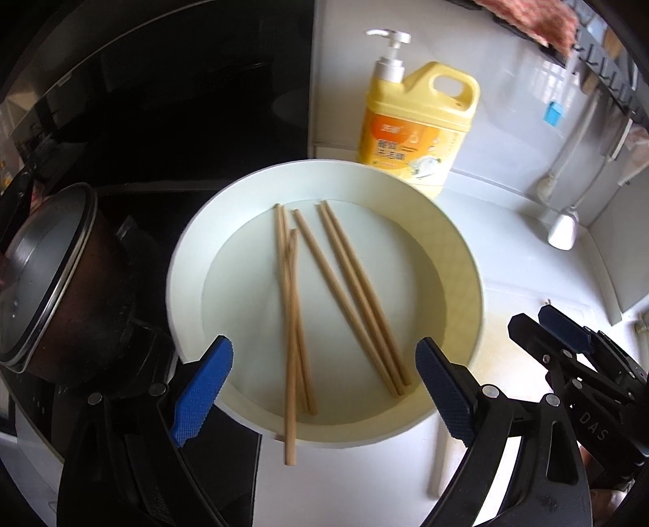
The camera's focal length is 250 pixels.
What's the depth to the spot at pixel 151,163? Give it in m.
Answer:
About 0.318 m.
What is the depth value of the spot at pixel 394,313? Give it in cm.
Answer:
24.1 cm or so.
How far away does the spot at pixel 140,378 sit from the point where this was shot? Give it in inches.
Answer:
About 7.1 in from the camera.
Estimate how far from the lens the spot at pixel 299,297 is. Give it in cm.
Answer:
Estimated at 24.2 cm.
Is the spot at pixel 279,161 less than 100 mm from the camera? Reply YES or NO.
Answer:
NO
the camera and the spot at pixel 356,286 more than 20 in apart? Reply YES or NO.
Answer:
NO
